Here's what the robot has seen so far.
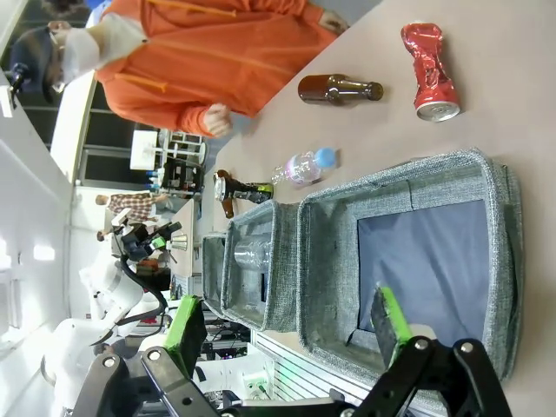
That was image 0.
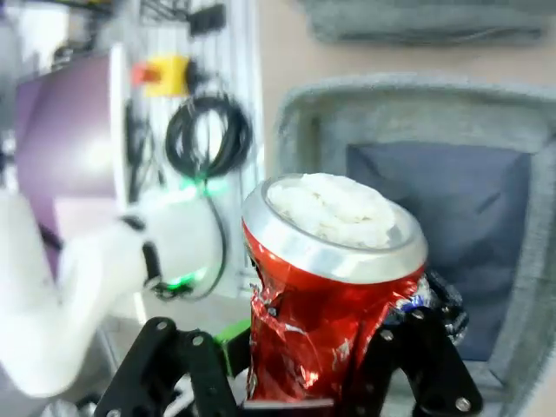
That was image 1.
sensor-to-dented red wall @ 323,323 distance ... 0.09 m
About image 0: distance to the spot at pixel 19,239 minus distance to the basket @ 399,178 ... 2.30 m
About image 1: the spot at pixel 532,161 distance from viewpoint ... 0.19 m
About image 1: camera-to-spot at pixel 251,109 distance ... 0.46 m
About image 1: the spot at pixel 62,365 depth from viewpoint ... 0.27 m
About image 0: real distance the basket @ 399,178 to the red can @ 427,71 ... 0.13 m
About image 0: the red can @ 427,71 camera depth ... 0.30 m
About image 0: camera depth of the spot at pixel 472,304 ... 0.27 m
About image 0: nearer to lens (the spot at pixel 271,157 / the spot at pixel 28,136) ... the spot at pixel 271,157
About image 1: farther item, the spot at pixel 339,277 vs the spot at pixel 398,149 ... the spot at pixel 398,149
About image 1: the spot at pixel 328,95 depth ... 0.22 m
